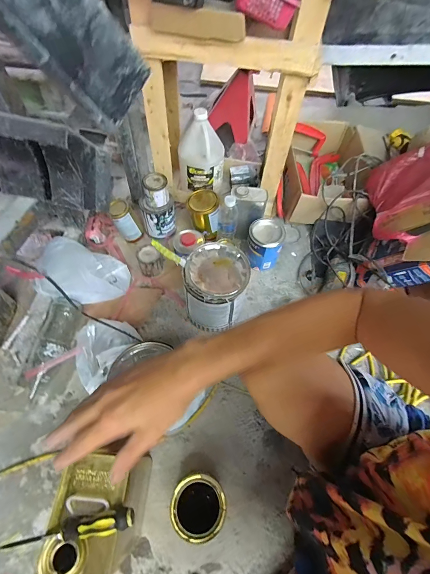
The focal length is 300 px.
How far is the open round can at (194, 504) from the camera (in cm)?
61.0
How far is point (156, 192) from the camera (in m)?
0.85
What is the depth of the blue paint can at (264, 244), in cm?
92.4
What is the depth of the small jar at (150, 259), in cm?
91.6
